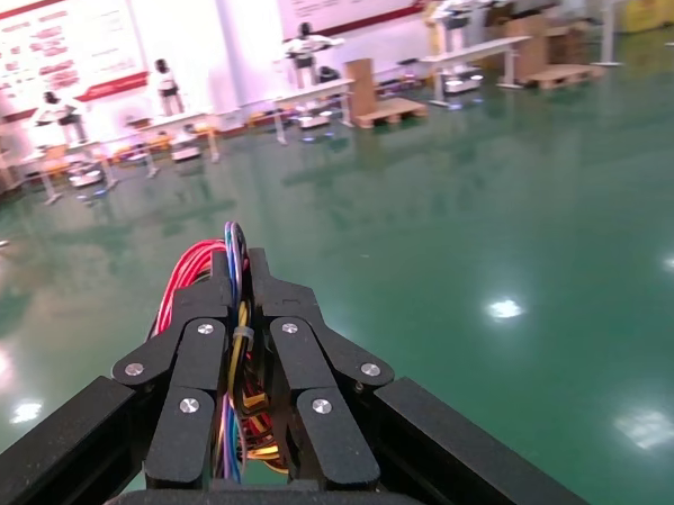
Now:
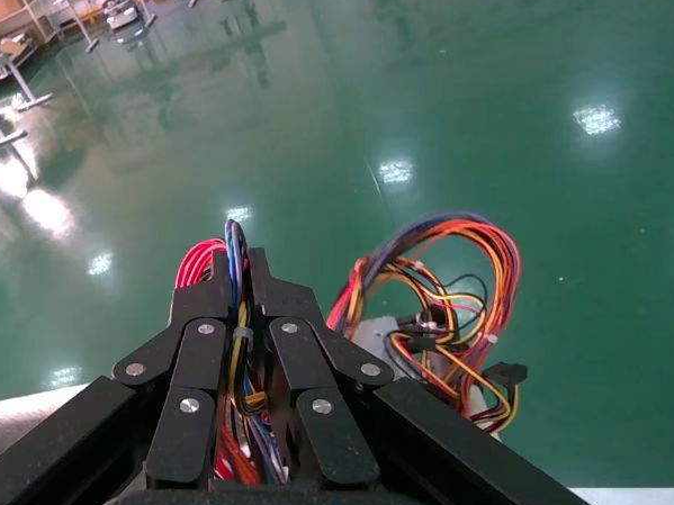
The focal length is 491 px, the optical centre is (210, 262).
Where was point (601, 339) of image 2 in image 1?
out of view
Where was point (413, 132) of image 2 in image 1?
[340, 324]
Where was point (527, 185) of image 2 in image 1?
[437, 390]
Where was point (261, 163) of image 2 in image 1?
hidden
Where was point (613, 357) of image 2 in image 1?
out of view
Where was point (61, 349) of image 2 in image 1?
out of view
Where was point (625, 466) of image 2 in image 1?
out of view
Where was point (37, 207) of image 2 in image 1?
out of view
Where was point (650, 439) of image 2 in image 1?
out of view
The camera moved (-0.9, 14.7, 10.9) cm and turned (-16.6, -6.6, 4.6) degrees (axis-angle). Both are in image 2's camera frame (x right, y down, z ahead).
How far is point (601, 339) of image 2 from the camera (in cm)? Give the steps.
In image 1: out of view, so can't triangulate
Depth ~ 121.1 cm
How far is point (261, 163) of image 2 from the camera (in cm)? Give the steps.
In image 1: hidden, so can't triangulate
Depth ~ 261.2 cm
